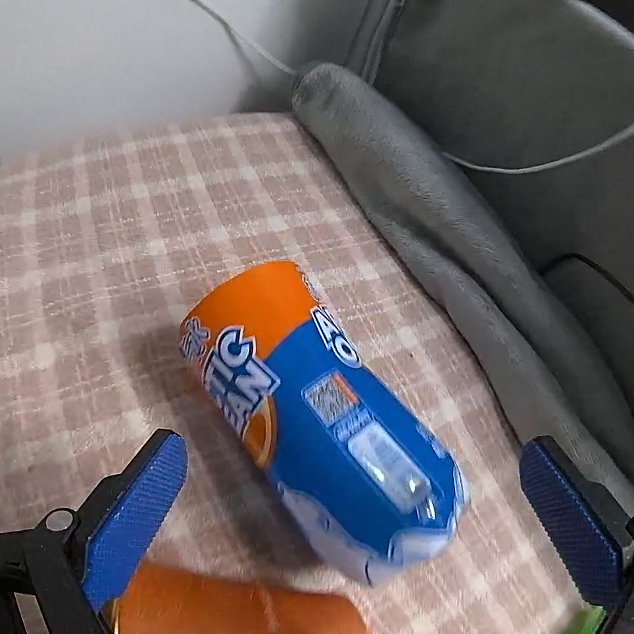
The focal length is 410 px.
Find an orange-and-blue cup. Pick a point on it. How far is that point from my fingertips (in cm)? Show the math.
Where the fingertips would meet: pixel (353, 433), depth: about 12.9 cm
Orange-and-blue cup: pixel (371, 486), depth: about 12.3 cm
Forward = object depth - fingertip depth = 12.3 - 12.9 = -0.6 cm
Right of the fingertips: about 0.6 cm
Down from the fingertips: about 1.6 cm
Total distance = sqrt(forward^2 + right^2 + down^2) = sqrt((-0.6)^2 + 0.6^2 + 1.6^2) = 1.8 cm
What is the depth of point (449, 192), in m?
0.239
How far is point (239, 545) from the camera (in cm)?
15.3
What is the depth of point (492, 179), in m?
0.248
